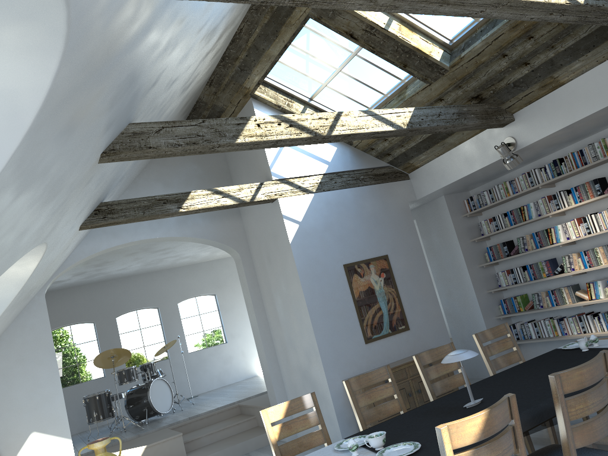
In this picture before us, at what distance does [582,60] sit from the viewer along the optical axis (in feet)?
16.9

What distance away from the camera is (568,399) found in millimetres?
2559

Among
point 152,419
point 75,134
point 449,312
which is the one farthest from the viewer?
point 152,419

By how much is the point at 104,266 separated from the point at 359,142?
5.63m

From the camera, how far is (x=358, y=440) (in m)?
3.32

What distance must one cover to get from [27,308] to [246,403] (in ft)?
12.4

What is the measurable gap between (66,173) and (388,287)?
186 inches

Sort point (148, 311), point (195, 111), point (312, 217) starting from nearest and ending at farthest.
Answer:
point (312, 217), point (195, 111), point (148, 311)

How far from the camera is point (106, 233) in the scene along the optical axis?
6.87 meters

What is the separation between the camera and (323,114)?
485 centimetres

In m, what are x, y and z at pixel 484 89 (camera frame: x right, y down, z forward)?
(1.99, -1.53, 5.83)

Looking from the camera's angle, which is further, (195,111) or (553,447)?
(195,111)

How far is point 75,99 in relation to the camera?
242 centimetres

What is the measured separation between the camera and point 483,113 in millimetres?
5858

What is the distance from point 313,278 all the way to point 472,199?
2.99m

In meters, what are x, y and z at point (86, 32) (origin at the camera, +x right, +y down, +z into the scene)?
(-0.82, -0.74, 1.98)

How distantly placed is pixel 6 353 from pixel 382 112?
16.3ft

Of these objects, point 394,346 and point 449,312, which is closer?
point 394,346

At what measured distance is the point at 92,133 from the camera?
3177mm

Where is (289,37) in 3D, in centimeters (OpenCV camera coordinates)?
(-16, -208, 574)

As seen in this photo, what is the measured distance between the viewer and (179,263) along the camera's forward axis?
1203 centimetres

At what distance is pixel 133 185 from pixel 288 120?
337 cm

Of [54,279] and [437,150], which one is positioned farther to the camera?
[437,150]
